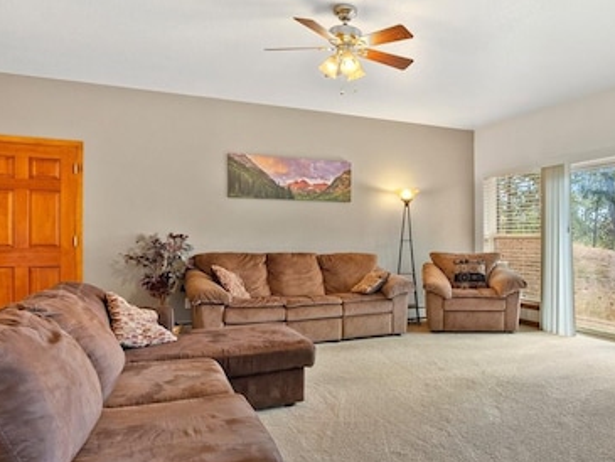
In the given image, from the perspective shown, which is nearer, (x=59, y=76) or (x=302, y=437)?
(x=302, y=437)

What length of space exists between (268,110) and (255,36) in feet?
6.66

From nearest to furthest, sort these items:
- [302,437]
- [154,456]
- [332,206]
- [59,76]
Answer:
[154,456], [302,437], [59,76], [332,206]

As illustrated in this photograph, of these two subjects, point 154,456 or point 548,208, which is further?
point 548,208

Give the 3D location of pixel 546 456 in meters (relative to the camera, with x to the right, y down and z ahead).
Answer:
(1.18, 1.12, 2.15)

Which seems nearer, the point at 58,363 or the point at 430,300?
the point at 58,363

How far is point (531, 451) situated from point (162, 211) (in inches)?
175

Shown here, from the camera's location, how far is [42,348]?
1670mm

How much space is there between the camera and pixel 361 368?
13.0 ft

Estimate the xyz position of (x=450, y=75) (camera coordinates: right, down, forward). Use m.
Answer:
(1.38, -1.49, 4.45)

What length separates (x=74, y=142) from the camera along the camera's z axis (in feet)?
17.4

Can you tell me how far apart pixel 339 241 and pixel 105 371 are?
13.5 ft

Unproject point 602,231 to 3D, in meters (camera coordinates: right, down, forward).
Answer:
(3.24, 0.00, 4.76)

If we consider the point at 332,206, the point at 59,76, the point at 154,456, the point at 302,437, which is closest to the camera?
the point at 154,456

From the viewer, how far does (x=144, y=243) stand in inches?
215

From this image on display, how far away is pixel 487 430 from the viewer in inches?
99.0

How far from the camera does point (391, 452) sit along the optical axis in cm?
235

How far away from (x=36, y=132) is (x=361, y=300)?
359 cm

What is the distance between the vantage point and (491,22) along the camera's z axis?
3308 mm

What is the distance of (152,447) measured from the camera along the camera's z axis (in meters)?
1.63

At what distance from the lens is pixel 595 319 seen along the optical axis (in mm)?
4837

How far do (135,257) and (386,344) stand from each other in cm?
279

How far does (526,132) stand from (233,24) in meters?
3.85
